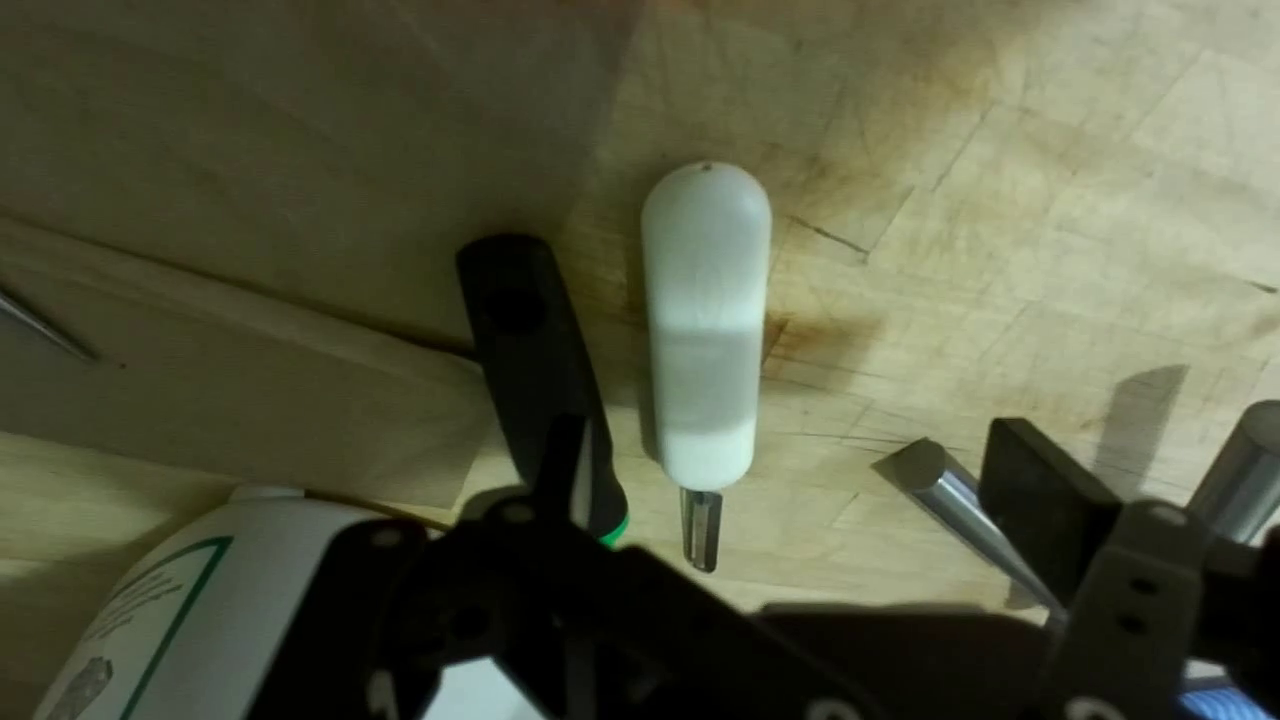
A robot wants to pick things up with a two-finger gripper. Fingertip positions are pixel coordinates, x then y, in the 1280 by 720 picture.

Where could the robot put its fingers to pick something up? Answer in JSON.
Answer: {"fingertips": [[456, 350], [613, 327]]}

